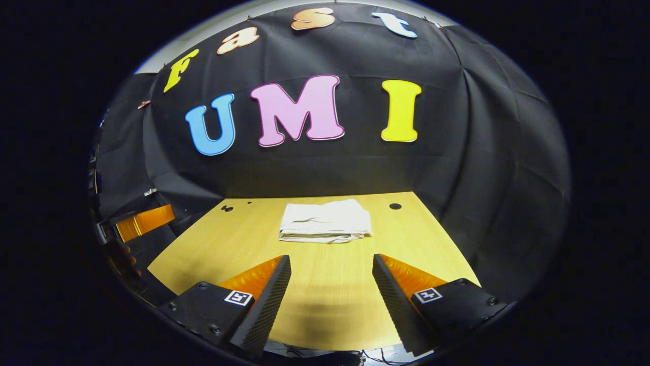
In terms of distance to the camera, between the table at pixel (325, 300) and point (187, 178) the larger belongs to point (187, 178).
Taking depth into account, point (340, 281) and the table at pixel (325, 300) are 72 mm apart.
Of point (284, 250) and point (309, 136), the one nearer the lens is point (284, 250).
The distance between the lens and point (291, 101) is 542 mm.
